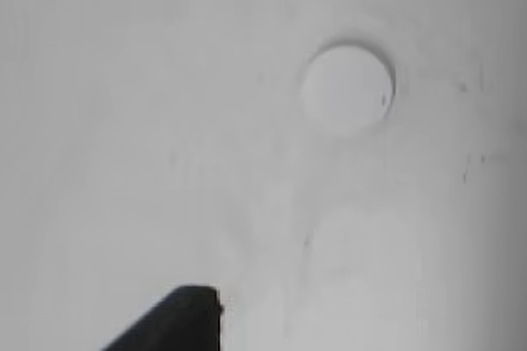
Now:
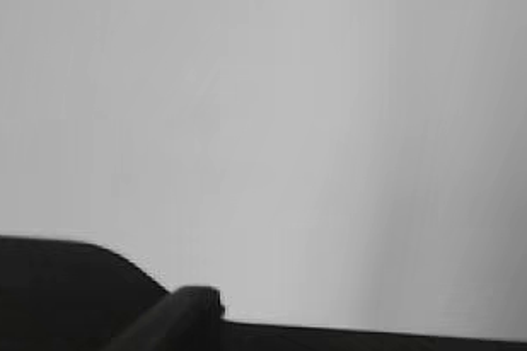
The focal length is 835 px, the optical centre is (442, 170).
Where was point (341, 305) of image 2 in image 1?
out of view
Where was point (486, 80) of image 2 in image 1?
out of view
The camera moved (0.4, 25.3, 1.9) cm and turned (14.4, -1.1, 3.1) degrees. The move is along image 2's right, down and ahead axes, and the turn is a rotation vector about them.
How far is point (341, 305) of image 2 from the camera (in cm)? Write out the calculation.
Match in image 1: out of view, so can't triangulate
Depth by eye ≈ 29.9 cm
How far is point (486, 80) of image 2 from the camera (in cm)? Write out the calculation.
Match in image 1: out of view, so can't triangulate
Depth by eye ≈ 31.3 cm
